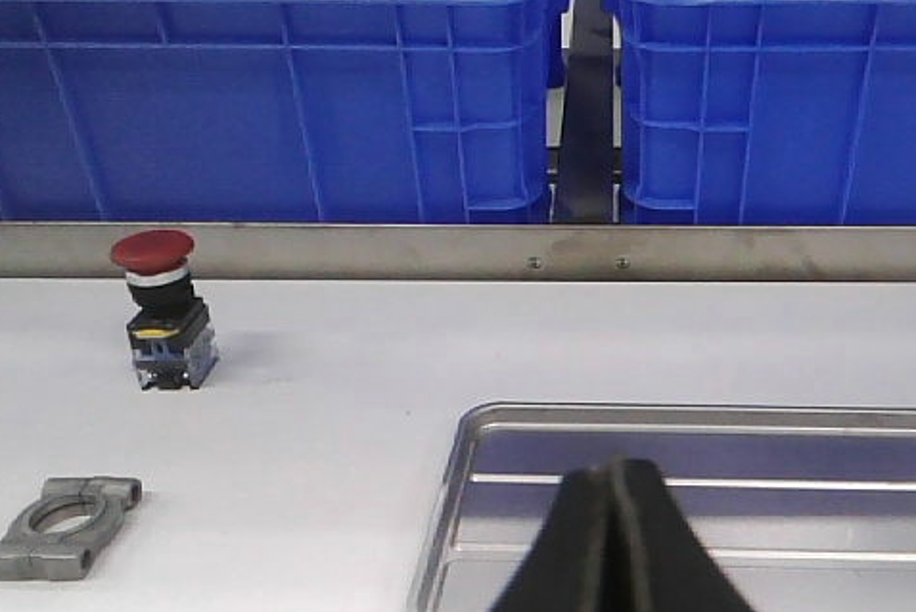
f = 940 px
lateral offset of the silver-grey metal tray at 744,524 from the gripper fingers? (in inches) Right by 2.3 in.
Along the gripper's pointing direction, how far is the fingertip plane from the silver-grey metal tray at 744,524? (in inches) 9.2 in.
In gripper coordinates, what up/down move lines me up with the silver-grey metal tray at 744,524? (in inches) Down by 6.4 in.
